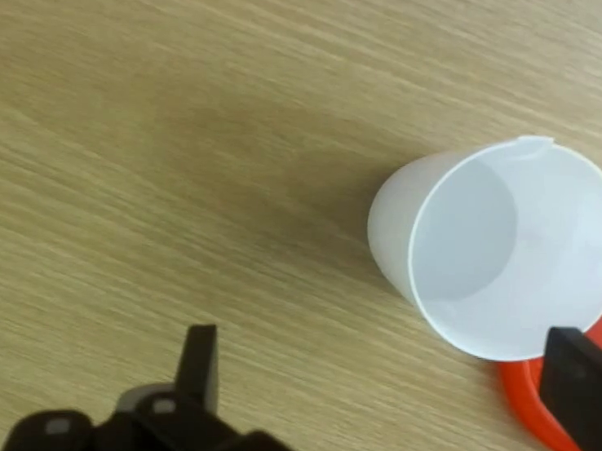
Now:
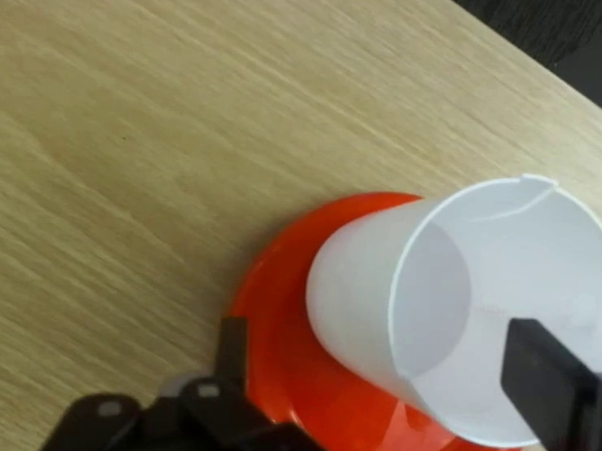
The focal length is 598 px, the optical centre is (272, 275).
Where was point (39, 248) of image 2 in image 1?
[350, 308]
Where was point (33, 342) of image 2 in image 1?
[358, 378]
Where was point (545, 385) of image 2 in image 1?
on the gripper
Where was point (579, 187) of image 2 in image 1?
out of view
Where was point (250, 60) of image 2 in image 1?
[503, 107]
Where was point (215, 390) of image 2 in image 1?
on the gripper
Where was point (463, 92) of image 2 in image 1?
out of view
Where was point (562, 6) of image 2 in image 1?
out of view
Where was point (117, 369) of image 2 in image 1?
[422, 388]
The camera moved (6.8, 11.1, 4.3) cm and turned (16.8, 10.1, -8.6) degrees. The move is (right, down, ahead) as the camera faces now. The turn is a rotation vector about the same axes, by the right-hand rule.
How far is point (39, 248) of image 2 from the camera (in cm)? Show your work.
Match in image 1: (350, 308)
Lens distortion: small
Without the rotation = (350, 308) rotated by (-16.8, -10.1, 8.6) degrees = (225, 495)
Disparity in y = 495 - 248 = 247 px
Pixels from centre = 495 - 275 = 220 px
Depth = (focal length * move down - pixels from centre * move ahead) / disparity = (598 * 11.1 - 220 * 4.3) / 247 = (6637.8 - 946) / 247 = 5691.8 / 247 = 23.0 cm
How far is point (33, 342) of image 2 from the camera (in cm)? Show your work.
Match in image 1: (358, 378)
Lens distortion: small
Without the rotation = (358, 378) rotated by (-16.8, -10.1, 8.6) degrees = (223, 577)
Disparity in y = 577 - 342 = 235 px
Pixels from centre = 577 - 275 = 302 px
Depth = (focal length * move down - pixels from centre * move ahead) / disparity = (598 * 11.1 - 302 * 4.3) / 235 = (6637.8 - 1298.6) / 235 = 5339.2 / 235 = 22.7 cm
